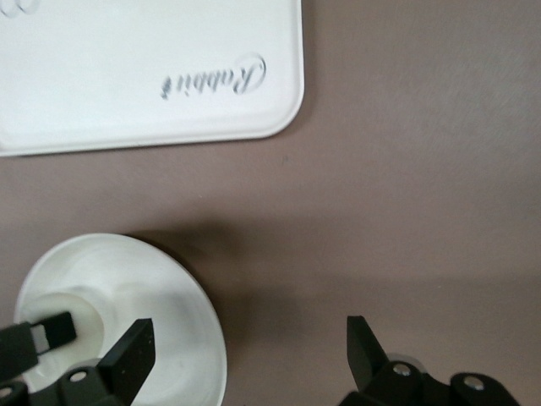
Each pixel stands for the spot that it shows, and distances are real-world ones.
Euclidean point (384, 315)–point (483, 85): 0.17 meters.
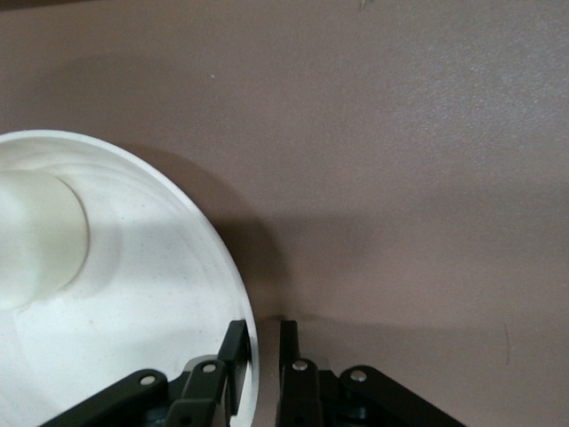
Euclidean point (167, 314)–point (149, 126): 0.09 meters.
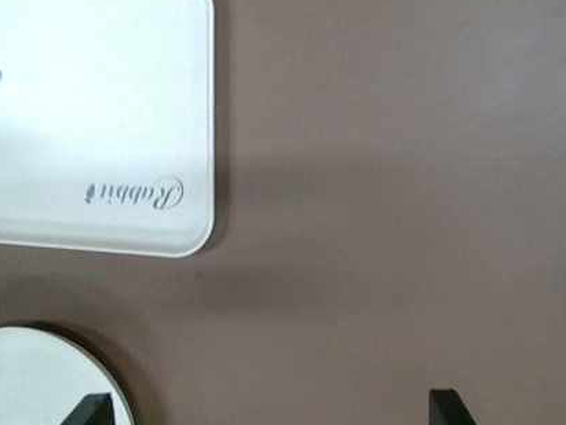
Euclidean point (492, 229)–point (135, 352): 0.31 meters.
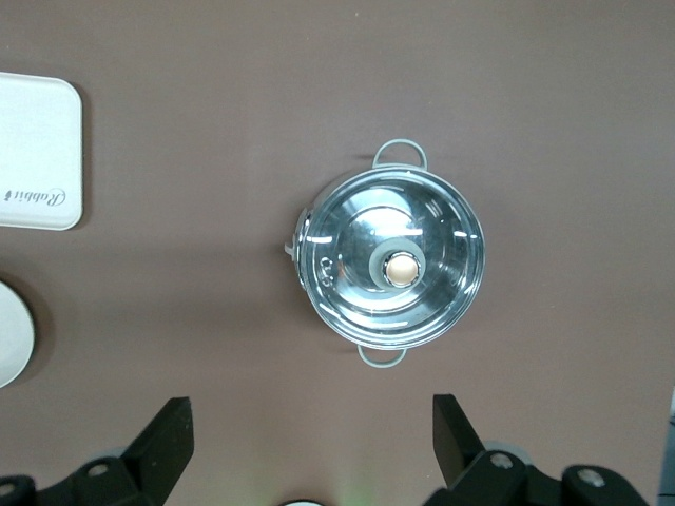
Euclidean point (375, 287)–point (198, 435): 0.40 meters.
